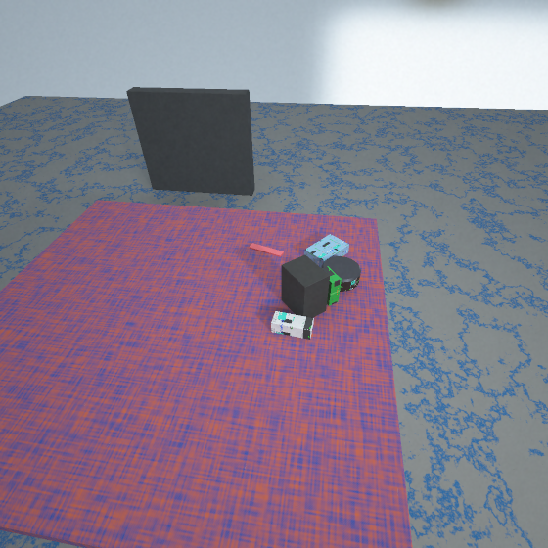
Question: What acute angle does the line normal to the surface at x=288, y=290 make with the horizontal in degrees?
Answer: 0

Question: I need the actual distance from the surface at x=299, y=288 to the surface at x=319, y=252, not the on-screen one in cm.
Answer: 19.5

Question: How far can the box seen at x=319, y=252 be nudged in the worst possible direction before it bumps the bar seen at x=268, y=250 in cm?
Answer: 5.3

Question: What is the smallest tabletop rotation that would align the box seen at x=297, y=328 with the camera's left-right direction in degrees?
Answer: 15

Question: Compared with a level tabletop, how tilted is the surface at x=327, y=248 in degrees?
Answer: 0

